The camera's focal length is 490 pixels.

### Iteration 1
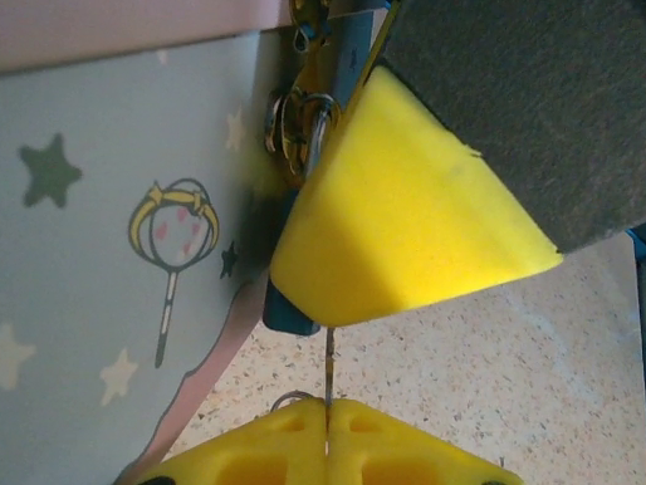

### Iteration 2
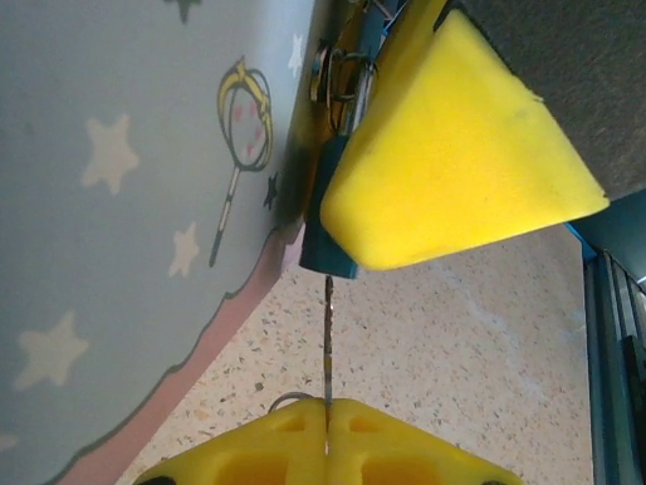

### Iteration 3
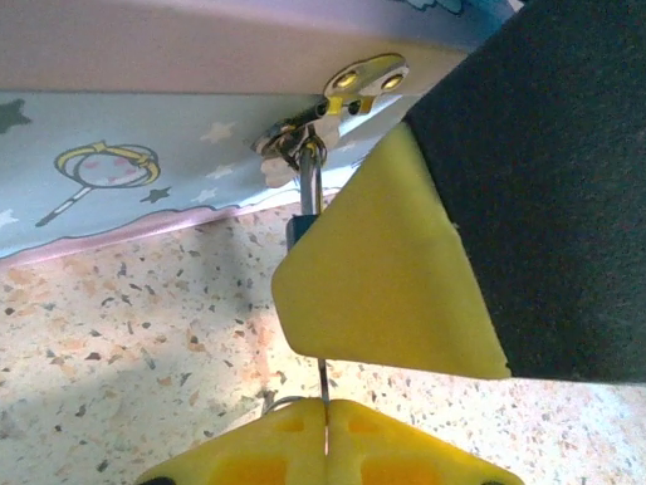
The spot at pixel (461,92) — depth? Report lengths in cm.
6.2 cm

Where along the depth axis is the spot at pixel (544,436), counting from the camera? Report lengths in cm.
19.1 cm

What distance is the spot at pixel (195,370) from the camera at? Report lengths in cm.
11.4 cm

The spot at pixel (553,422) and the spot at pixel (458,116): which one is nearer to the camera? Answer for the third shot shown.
the spot at pixel (458,116)

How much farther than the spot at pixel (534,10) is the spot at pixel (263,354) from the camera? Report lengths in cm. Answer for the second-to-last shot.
12.8 cm

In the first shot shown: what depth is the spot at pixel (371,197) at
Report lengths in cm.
6.8 cm

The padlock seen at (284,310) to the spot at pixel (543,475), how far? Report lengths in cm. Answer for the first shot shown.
21.6 cm

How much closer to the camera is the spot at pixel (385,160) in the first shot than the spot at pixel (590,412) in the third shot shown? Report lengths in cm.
15.8 cm

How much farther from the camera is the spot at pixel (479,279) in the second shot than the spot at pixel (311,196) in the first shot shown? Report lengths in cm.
29.6 cm

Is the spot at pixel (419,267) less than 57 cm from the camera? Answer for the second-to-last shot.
yes

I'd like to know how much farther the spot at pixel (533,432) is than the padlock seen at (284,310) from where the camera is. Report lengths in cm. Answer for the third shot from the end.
16.9 cm

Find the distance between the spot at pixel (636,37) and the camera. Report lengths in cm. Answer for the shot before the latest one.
6.7 cm

